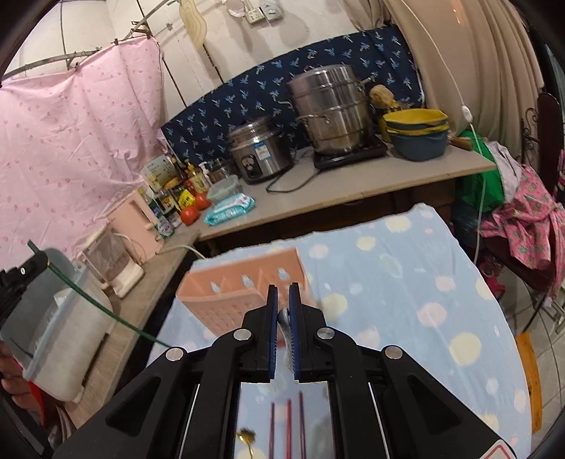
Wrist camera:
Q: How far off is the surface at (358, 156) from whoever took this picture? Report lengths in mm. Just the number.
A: 707
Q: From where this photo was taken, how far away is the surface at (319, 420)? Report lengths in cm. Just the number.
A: 21.0
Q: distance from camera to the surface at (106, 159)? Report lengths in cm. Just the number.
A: 72.9
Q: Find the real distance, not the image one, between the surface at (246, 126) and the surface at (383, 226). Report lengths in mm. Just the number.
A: 664
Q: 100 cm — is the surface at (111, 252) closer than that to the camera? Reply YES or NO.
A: YES
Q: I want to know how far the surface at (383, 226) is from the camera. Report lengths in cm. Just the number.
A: 46.3
